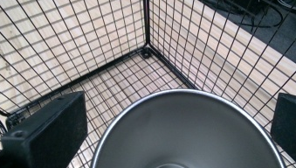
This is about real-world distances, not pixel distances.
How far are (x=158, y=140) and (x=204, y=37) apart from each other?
0.22m

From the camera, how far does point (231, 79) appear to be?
25.5 cm

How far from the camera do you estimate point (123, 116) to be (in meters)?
0.10

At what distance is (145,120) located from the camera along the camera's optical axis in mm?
116

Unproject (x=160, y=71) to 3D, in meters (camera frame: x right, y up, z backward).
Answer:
(0.019, 0.018, -0.266)

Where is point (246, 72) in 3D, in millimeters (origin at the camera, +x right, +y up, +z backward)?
(139, 15, -259)

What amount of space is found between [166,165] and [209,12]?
0.28m

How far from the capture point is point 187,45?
0.958 feet

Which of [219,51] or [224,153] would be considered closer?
[224,153]

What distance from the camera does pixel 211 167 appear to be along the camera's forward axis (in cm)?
14.3

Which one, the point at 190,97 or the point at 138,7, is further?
the point at 138,7

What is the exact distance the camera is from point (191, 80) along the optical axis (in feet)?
0.83

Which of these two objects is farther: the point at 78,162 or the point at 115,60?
the point at 115,60

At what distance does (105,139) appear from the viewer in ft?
0.29

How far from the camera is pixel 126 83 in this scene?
25.6cm

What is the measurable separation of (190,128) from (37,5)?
14.89 inches

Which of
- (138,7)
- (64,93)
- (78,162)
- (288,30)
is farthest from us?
(288,30)

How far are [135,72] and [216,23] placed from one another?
0.580ft

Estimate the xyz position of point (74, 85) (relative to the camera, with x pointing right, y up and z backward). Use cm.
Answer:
(-9.5, -0.2, -25.4)

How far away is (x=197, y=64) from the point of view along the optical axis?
270 millimetres

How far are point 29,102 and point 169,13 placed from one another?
0.26 meters

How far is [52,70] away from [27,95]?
46mm

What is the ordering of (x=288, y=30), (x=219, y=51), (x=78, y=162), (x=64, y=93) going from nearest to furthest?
1. (x=78, y=162)
2. (x=64, y=93)
3. (x=219, y=51)
4. (x=288, y=30)
